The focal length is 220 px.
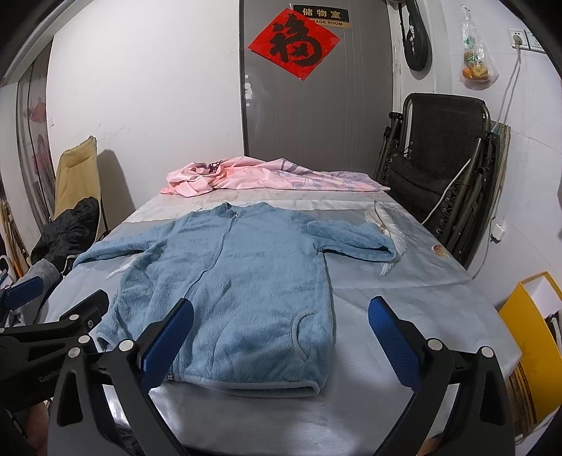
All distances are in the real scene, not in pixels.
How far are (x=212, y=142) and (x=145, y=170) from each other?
1.472ft

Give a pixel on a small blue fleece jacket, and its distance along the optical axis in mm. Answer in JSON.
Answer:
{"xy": [239, 291], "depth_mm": 332}

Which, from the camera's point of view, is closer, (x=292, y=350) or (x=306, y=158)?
(x=292, y=350)

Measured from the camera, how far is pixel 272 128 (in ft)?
3.246

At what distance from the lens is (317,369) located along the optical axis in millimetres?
212

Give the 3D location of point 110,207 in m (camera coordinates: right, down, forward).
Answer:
(-1.181, -0.213, 1.128)

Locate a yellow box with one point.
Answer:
(534, 343)

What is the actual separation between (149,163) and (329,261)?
1142mm

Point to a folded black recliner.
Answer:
(442, 175)

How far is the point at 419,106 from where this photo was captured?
686mm

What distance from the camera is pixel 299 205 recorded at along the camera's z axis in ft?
2.214

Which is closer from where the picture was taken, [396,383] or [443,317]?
[396,383]

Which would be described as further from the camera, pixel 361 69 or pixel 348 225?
pixel 361 69

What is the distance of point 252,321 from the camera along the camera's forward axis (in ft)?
0.918

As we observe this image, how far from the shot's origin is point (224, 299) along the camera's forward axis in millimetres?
311

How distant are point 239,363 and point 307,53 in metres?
1.208

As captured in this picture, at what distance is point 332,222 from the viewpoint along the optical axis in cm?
48.7

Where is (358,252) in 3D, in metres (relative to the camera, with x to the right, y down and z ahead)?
(0.154, 0.027, 0.417)

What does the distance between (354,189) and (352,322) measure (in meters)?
0.613

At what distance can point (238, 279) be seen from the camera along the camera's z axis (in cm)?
35.7
